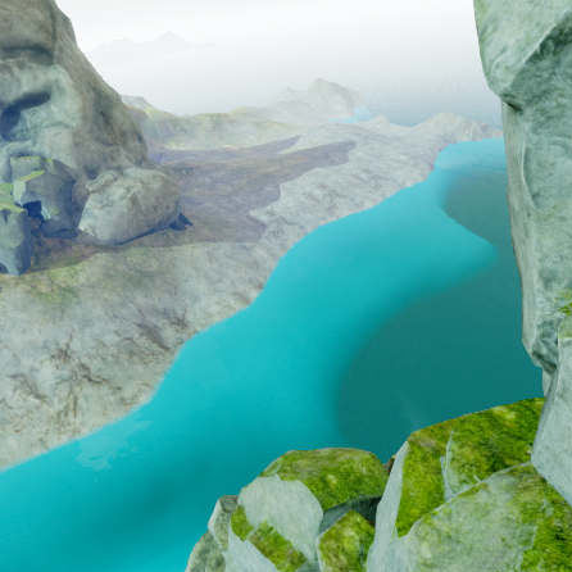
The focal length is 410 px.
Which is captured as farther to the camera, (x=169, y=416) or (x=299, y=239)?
(x=299, y=239)

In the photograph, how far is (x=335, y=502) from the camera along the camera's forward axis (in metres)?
8.84

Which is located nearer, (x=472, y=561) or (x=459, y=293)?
(x=472, y=561)

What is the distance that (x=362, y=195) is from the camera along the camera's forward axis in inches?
1827

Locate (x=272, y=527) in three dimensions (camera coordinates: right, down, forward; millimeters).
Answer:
(-360, 6100, 10166)

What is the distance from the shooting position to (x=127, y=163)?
3317 centimetres

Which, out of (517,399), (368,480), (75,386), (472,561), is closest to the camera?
(472,561)

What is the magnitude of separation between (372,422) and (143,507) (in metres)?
16.9

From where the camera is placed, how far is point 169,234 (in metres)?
33.3

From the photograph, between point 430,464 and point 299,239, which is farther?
point 299,239

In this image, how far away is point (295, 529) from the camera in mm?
9462

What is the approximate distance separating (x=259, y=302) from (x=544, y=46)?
30.4 metres

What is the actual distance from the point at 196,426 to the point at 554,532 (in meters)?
23.8

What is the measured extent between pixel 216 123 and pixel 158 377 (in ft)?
167

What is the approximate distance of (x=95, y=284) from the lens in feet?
89.1

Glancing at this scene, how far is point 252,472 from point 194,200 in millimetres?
26993

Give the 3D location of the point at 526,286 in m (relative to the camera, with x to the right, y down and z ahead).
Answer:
(1.87, 0.01, 3.31)

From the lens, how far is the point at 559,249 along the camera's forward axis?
2.84 m

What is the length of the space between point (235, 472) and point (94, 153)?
25490 mm

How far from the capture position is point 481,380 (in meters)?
36.9

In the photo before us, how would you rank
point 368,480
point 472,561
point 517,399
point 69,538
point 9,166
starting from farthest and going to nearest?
point 517,399, point 9,166, point 69,538, point 368,480, point 472,561

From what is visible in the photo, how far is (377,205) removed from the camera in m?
45.8

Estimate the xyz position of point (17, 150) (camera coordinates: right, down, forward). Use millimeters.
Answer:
(-19942, -9997, 29732)
